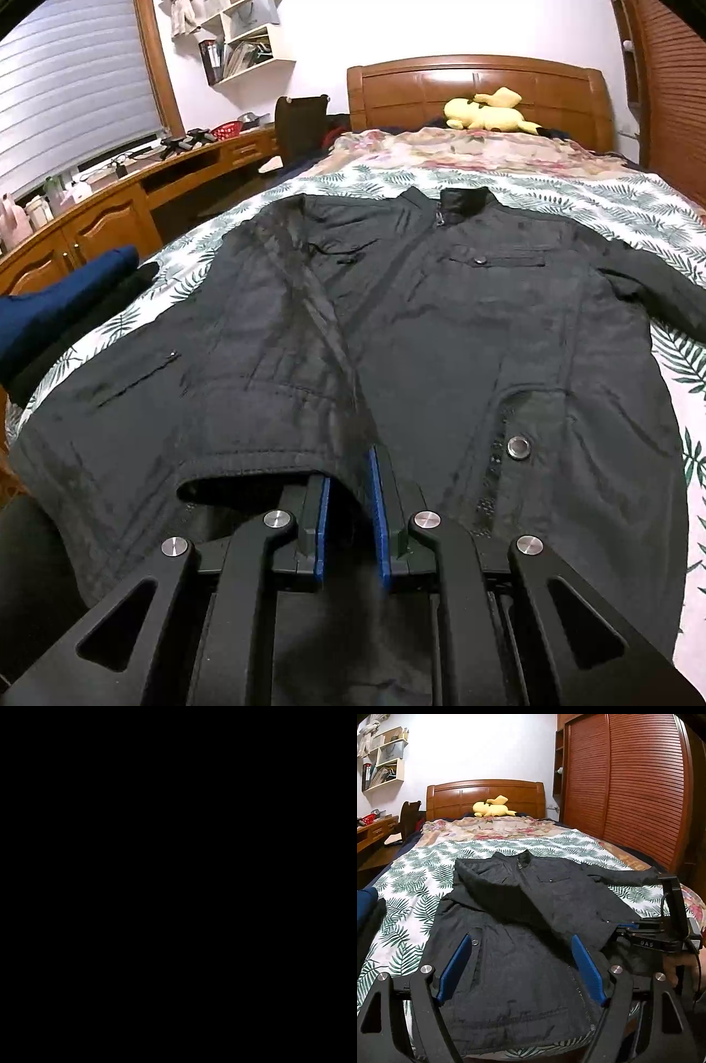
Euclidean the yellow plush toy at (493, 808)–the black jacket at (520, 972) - 165cm
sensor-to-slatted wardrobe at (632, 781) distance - 79cm
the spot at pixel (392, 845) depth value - 107cm
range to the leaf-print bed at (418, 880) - 48cm
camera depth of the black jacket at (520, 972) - 23cm
